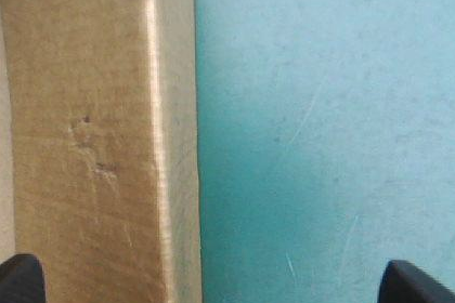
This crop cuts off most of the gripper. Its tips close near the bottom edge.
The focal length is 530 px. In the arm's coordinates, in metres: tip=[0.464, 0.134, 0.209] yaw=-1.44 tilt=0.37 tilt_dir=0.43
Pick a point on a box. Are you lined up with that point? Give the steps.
Box: at (29, 126)
Going straight down, the gripper lands at: (237, 222)
Error right in the picture ≈ -0.071 m
Error up in the picture ≈ 0.041 m
Picture right, in the arm's axes = (cos(yaw), sin(yaw)) = (cos(-1.44), sin(-1.44)) = (0.130, -0.991)
Picture up, in the arm's axes = (-sin(yaw), cos(yaw)) = (0.991, 0.130)
Move = error right × picture right + error up × picture up = -0.071 × (0.130, -0.991) + 0.041 × (0.991, 0.130) = (0.031, 0.076) m
New position = tip + move = (0.464, 0.134) + (0.031, 0.076) = (0.495, 0.210) m
Distance to move = √(0.031² + 0.076²) = 0.082 m
Lined up (within 0.02 m)? 0.082 ≥ 0.02, so no
